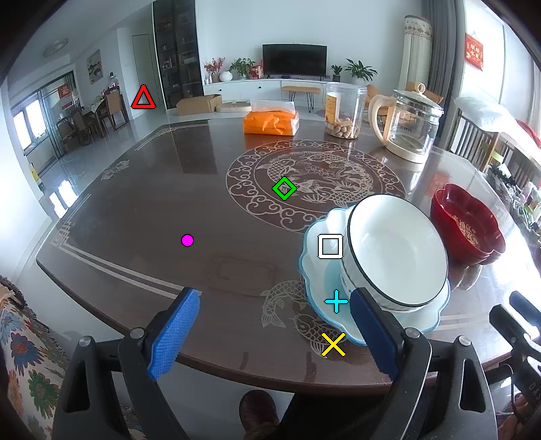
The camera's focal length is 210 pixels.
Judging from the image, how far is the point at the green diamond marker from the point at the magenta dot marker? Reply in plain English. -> Looks like 186 millimeters.
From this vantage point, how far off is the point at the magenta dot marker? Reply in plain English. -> About 283 millimeters.
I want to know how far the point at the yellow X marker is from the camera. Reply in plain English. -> The point at the yellow X marker sits about 185 millimeters away.
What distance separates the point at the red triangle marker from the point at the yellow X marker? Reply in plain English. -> They're about 4943 millimeters apart.
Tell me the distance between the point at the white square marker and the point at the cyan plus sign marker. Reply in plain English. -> Close to 70 millimeters.
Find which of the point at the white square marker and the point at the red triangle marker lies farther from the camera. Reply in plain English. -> The point at the red triangle marker is the more distant one.
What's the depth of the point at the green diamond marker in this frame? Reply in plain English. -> Approximately 359 millimeters.
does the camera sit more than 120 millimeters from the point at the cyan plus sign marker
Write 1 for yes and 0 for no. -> 1
